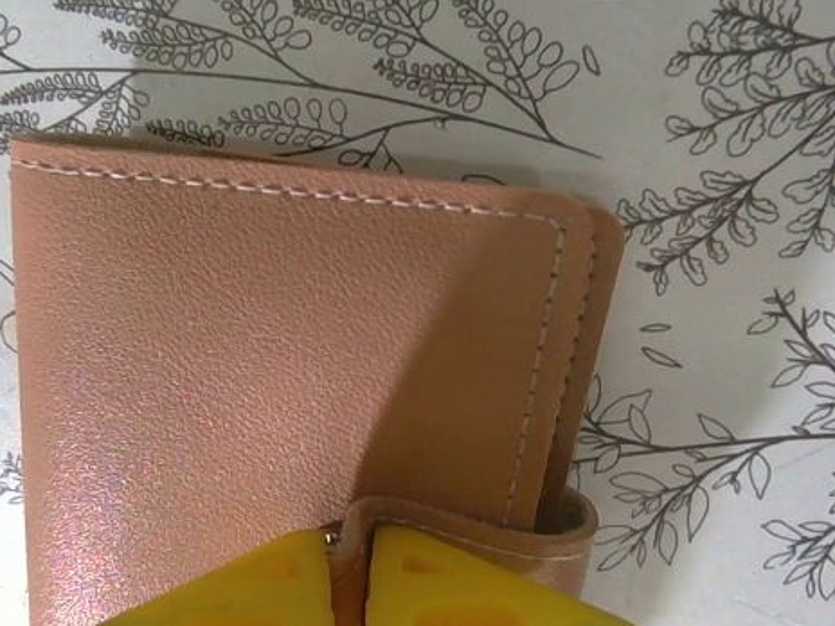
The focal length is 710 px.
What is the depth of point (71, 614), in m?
0.105
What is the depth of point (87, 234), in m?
0.086
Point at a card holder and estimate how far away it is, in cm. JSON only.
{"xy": [269, 349], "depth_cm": 8.6}
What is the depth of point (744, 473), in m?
0.100
